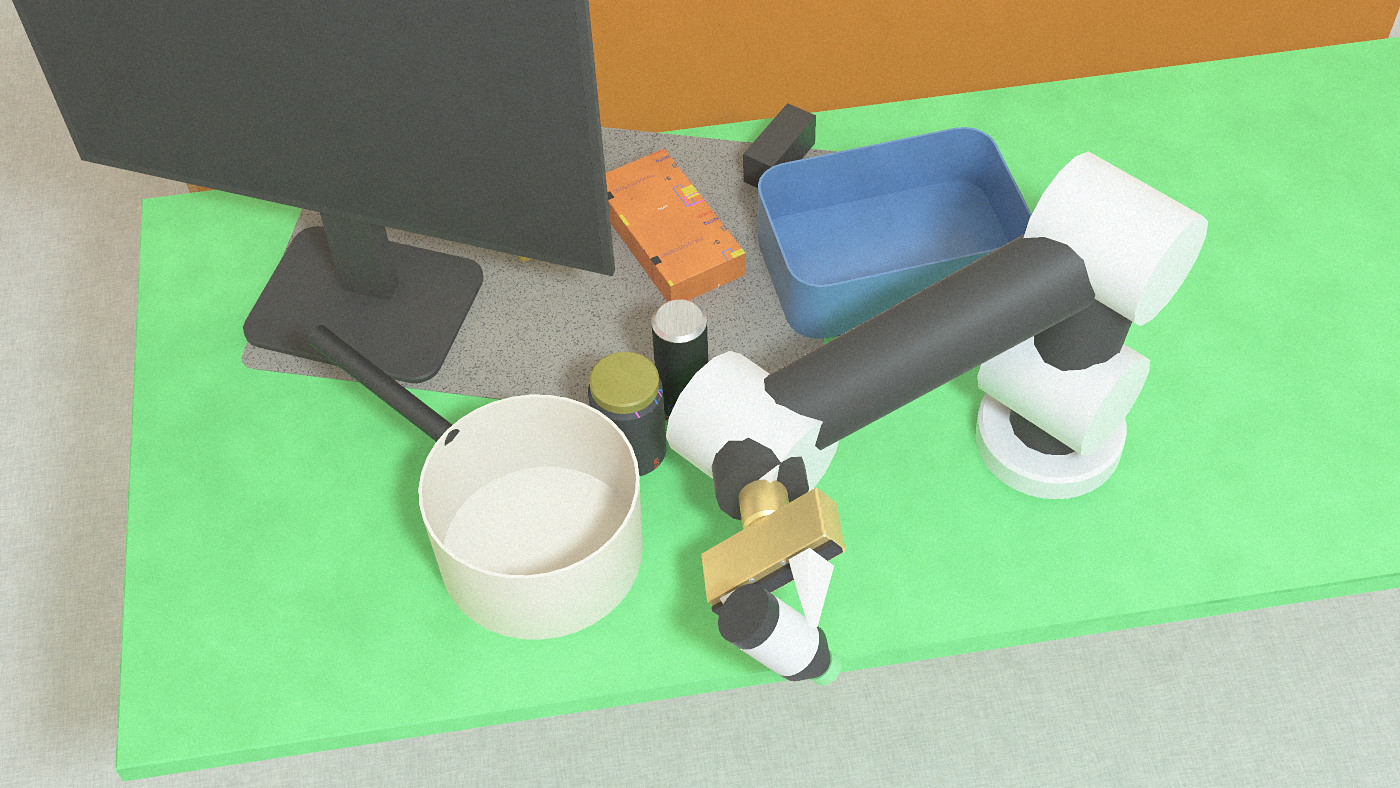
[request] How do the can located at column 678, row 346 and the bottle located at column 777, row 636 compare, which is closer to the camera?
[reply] The bottle is closest.
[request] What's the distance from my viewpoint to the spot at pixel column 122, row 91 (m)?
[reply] The depth is 1.71 m.
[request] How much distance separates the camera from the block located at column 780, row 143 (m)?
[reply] It's 1.95 m away.
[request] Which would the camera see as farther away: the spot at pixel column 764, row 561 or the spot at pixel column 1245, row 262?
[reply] The spot at pixel column 1245, row 262 is the farther one.
